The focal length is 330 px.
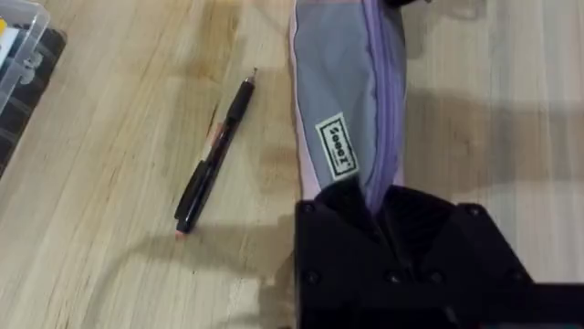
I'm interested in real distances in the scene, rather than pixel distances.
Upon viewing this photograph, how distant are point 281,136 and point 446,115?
5.60 inches

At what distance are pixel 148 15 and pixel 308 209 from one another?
25.1 cm

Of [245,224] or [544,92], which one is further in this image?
[544,92]

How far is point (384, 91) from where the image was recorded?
0.629 ft

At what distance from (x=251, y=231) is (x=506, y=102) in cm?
24.6

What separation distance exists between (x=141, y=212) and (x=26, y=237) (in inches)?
3.07

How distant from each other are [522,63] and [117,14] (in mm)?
368

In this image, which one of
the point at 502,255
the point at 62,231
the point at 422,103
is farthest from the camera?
the point at 422,103

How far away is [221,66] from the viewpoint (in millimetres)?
283

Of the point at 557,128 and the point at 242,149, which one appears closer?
the point at 242,149

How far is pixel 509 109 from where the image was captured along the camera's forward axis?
0.289 metres

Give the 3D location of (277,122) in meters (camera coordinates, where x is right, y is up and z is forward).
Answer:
(-0.009, 0.037, 0.270)

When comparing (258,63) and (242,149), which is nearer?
(242,149)

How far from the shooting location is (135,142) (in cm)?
25.8

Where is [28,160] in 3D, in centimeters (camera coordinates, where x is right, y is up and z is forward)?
(-19.5, 0.6, 24.9)

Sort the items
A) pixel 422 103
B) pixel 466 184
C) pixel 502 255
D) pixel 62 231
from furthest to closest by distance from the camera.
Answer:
1. pixel 422 103
2. pixel 466 184
3. pixel 62 231
4. pixel 502 255

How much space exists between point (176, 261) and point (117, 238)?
4.5 cm

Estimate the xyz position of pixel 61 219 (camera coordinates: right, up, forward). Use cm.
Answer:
(-16.2, -3.7, 23.7)

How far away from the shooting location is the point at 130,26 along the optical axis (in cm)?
29.1

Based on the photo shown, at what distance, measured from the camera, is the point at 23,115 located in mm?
253

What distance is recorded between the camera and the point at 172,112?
0.877ft

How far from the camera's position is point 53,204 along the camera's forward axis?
0.786 feet

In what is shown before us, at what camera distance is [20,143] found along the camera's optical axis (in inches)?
9.93
